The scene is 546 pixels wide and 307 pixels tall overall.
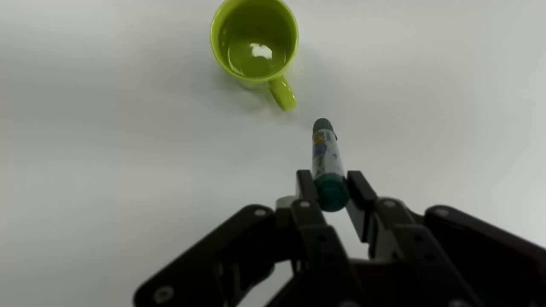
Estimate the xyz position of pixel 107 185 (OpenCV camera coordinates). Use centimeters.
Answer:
(-21.7, 4.0, 40.6)

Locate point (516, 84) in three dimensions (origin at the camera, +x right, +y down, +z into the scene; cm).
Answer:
(31.2, -9.1, 40.4)

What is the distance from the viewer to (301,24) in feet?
1.275

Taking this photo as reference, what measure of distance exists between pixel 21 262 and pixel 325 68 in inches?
18.67

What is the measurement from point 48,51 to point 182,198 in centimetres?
24.4

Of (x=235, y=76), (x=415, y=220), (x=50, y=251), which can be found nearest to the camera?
(x=415, y=220)

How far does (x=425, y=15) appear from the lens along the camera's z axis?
1.283 feet

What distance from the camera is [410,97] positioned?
1.320ft

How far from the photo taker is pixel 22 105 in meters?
0.391

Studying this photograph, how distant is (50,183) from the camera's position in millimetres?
404

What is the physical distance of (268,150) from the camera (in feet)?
1.331

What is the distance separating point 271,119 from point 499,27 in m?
0.309

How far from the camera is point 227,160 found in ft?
1.331

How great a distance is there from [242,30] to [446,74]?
0.264 metres

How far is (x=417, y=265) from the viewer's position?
86 millimetres

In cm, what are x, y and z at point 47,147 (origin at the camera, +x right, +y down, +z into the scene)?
(-28.8, -0.9, 39.8)

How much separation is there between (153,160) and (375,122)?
0.290 meters

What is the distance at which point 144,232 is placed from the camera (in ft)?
1.360

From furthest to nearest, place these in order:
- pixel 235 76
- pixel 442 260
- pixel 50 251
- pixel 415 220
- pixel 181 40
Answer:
1. pixel 50 251
2. pixel 181 40
3. pixel 235 76
4. pixel 415 220
5. pixel 442 260

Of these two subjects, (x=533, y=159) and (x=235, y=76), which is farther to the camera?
(x=533, y=159)

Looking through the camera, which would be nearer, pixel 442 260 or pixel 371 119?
pixel 442 260

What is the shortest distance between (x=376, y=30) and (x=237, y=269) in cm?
37.4

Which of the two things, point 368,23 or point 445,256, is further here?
point 368,23
